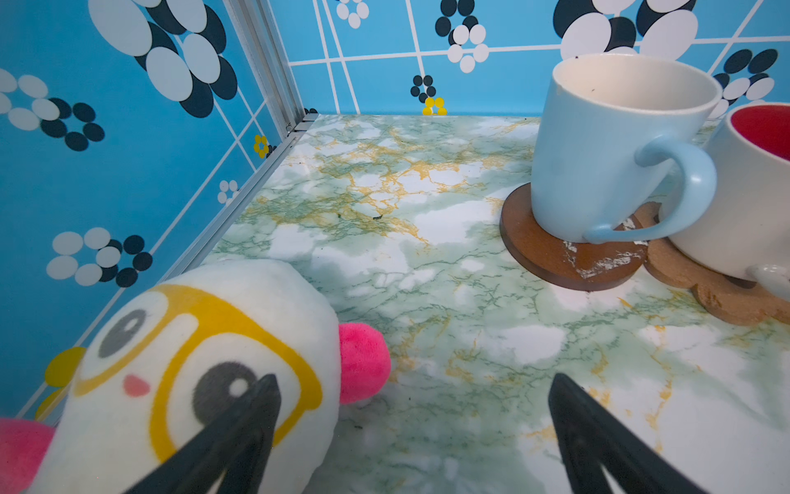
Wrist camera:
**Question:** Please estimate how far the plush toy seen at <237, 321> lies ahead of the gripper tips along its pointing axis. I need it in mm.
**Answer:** 27

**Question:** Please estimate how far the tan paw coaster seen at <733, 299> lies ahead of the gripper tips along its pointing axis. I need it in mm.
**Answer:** 87

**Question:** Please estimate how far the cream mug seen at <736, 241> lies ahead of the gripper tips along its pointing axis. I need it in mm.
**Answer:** 93

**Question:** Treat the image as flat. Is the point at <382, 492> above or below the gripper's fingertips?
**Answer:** below

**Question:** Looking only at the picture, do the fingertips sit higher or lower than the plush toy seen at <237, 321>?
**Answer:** lower

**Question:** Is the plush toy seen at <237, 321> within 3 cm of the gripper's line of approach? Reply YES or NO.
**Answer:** NO

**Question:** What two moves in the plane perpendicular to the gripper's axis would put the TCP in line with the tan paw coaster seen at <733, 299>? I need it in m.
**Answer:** right 0.223, then down 0.037

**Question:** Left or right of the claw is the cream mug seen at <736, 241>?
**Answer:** right

